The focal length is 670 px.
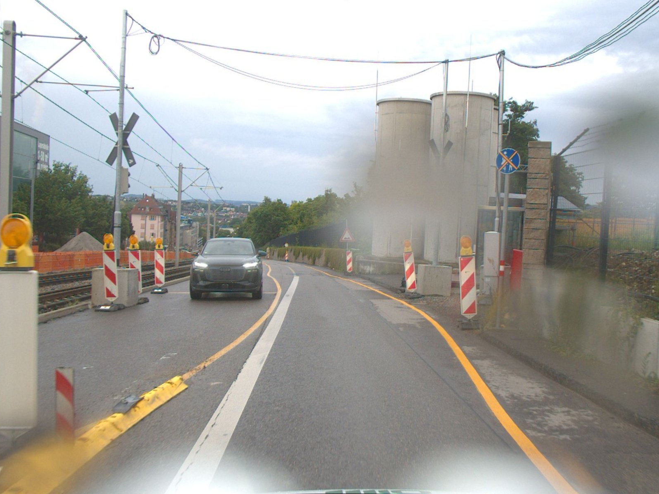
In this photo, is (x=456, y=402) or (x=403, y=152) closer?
(x=456, y=402)

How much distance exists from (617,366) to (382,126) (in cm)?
2930

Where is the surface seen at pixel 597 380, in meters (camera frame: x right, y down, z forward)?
(2.86, 1.36, 7.05)

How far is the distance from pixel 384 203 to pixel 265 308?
21211 mm

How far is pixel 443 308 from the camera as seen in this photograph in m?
15.8

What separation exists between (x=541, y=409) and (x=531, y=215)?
5318 millimetres

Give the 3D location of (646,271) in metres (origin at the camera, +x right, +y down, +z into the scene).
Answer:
(4.42, 0.33, 9.20)

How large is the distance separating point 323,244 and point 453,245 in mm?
35072

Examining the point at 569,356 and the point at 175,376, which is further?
the point at 569,356

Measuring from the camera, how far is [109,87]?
19.4 meters

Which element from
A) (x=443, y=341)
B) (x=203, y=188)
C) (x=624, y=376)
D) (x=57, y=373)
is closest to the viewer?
(x=57, y=373)

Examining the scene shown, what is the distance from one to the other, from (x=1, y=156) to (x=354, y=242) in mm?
27898

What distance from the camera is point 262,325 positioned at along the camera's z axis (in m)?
12.6

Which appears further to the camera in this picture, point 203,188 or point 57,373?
point 203,188

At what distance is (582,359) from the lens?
8323mm

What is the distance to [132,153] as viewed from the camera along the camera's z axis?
1590 centimetres

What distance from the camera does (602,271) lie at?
10.1 meters

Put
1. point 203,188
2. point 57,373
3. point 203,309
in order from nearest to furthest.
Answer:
point 57,373 < point 203,309 < point 203,188

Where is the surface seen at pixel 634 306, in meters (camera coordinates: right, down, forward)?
(3.82, 0.71, 8.25)

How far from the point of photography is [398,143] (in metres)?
35.4

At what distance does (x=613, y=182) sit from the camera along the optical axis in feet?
29.2

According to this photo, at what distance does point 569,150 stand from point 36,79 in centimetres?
1527

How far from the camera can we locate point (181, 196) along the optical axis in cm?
5022
